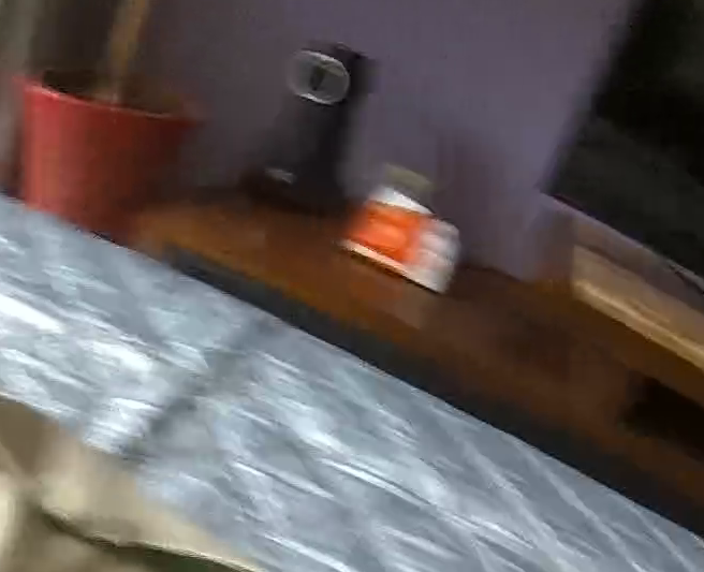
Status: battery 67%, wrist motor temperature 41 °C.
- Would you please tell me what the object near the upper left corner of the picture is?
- It is a red pot that looks like a plant pot.
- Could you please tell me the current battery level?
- The battery is at 67%.
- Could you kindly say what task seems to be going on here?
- No clear task; the camera seems to be moving.
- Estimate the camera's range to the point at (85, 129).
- 38 inches
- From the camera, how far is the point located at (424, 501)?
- 15 inches
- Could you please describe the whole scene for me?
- This is a blurry, tilted view of a brown wooden surface against a purple wall, holding a dark upright object and a white and orange container. A red pot is at the upper left and a large dark panel is at the upper right. A shiny grey-blue surface fills much of the lower part, with something beige in the bottom left corner.
